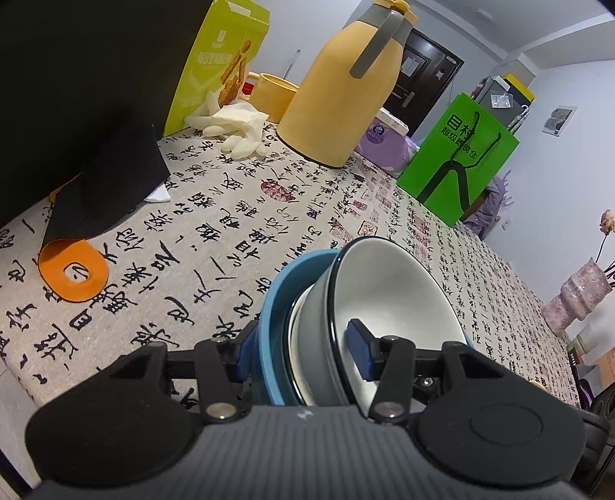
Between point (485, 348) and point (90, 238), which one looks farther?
point (485, 348)

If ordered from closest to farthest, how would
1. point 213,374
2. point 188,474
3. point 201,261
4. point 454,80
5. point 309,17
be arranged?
point 188,474, point 213,374, point 201,261, point 309,17, point 454,80

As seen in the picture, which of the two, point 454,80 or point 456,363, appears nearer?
point 456,363

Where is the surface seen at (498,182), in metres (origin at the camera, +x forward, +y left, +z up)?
(1.104, -0.908, 0.346)

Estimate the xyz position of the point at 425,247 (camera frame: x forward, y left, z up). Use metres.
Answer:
(0.445, -0.196, 0.014)

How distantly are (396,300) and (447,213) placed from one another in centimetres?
52.8

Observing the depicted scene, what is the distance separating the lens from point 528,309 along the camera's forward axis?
57.0 cm

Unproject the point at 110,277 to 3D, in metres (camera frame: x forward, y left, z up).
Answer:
(0.158, 0.130, -0.015)

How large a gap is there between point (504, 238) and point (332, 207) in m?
1.902

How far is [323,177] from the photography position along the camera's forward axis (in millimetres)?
430

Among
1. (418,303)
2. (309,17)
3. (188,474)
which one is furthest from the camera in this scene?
(309,17)

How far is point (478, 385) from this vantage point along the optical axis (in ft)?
0.200

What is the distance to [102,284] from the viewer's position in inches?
5.96

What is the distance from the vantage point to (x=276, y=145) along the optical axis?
432 mm

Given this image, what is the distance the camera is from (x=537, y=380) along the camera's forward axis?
0.351 metres

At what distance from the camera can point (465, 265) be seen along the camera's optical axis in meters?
0.499

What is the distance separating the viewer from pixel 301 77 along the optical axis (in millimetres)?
2376

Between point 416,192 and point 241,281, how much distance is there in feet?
1.714

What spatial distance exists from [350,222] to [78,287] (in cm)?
31.3

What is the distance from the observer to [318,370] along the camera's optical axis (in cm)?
10.3

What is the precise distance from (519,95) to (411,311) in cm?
344.9

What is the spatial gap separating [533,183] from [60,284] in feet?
8.016

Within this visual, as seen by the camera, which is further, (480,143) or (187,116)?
(480,143)
